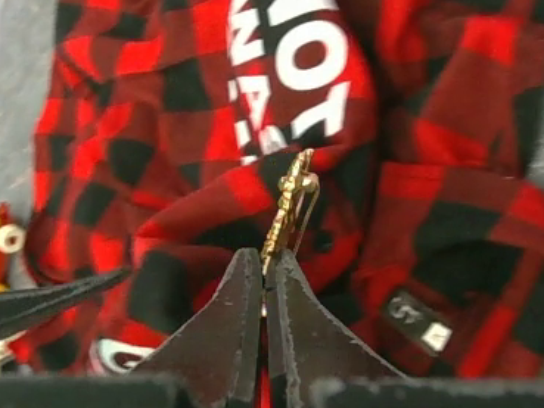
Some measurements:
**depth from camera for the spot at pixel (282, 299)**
11 centimeters

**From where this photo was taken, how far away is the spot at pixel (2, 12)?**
81 centimeters

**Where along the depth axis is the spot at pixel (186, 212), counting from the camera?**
30 centimeters

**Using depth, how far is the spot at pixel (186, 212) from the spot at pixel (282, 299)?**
19 centimeters

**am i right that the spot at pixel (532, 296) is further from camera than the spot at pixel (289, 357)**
Yes

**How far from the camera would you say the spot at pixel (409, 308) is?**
31 centimeters

